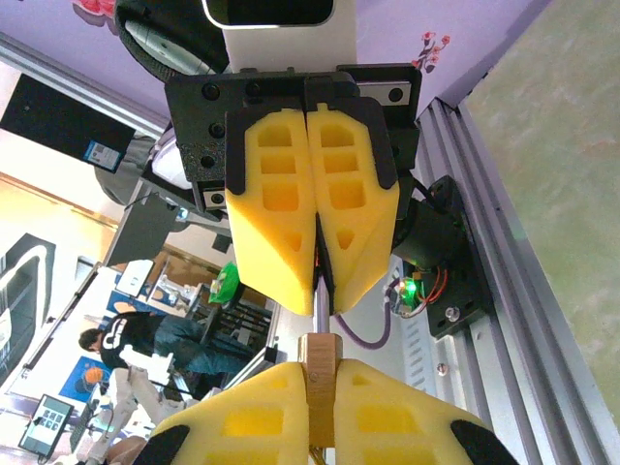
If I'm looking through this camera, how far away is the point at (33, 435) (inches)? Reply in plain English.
Measured from the camera, the point at (33, 435) is 90.6 in away.

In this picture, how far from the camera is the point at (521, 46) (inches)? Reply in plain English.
In camera coordinates, the point at (521, 46) has a depth of 18.0 in.

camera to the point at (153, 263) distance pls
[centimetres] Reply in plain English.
The point at (153, 263) has a depth from the camera of 320.9 cm.

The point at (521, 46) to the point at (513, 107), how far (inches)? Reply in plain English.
The distance of the point at (521, 46) from the point at (513, 107) is about 3.9 in.

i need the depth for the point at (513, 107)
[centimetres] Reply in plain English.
In this image, the depth of the point at (513, 107) is roughly 42.0 cm.

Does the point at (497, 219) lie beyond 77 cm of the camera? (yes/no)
no

